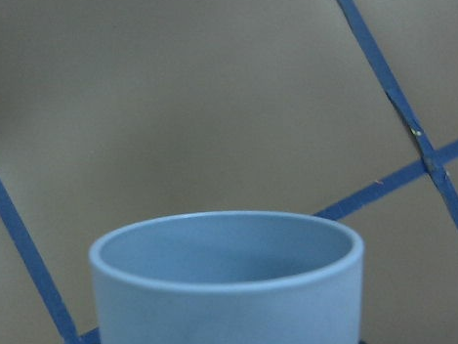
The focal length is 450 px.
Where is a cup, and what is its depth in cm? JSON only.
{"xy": [226, 333], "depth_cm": 11.0}
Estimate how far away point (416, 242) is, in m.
0.28
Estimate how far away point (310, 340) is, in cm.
12.1
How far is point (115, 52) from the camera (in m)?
0.27
